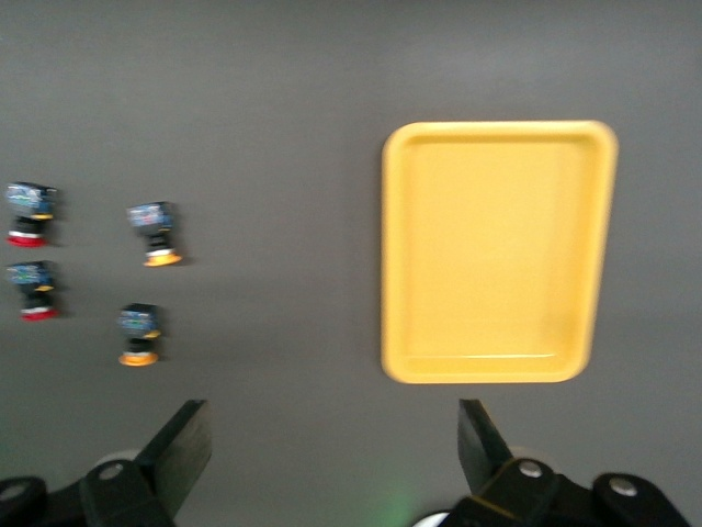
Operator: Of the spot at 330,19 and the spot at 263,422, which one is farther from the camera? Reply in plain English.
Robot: The spot at 263,422 lies farther out.
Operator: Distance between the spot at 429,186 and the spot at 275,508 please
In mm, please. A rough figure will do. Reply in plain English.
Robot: 547 mm
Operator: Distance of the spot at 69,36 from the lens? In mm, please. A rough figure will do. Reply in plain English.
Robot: Its depth is about 491 mm.
